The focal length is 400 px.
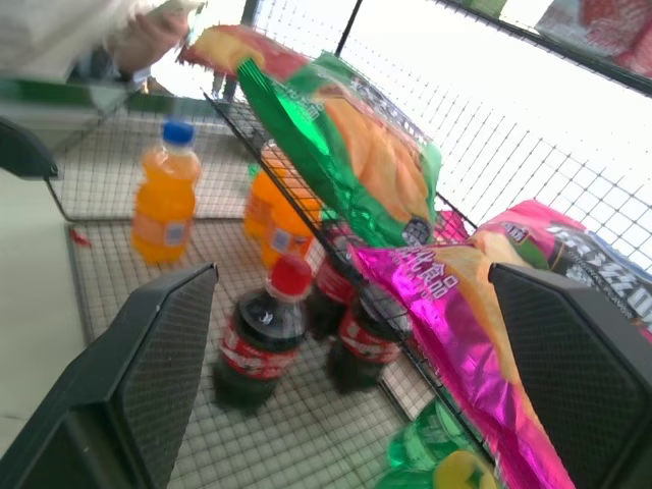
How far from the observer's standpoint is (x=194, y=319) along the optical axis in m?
0.09

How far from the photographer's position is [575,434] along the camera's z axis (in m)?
0.07

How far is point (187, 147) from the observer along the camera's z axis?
376mm

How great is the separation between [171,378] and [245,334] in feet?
0.74

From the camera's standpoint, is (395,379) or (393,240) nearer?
(393,240)

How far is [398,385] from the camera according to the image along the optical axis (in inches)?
16.99

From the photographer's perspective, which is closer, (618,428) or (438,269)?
(618,428)

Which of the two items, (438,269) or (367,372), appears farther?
(367,372)

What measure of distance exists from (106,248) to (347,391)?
0.992ft

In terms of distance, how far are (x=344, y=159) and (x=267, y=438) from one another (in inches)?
9.80

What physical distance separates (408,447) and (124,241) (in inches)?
14.35

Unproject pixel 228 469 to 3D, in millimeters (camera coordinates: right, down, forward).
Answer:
(-73, 173, 303)

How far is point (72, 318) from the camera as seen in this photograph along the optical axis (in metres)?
0.36

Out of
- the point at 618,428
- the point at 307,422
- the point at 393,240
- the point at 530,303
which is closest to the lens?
the point at 618,428

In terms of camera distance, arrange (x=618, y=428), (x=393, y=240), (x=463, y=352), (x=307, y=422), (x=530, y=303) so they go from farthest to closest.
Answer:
(x=307, y=422) > (x=393, y=240) > (x=463, y=352) > (x=530, y=303) > (x=618, y=428)

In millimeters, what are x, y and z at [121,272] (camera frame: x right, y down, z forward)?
(-213, 30, 417)

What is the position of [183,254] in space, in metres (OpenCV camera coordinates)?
(-0.167, 0.012, 0.473)

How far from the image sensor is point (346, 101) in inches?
9.05

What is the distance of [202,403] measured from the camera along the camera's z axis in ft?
1.10

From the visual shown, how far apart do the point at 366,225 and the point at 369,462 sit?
24.6 cm

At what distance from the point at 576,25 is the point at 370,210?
178 millimetres

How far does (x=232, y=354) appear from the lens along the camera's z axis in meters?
0.30

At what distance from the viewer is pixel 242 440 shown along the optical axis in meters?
0.32
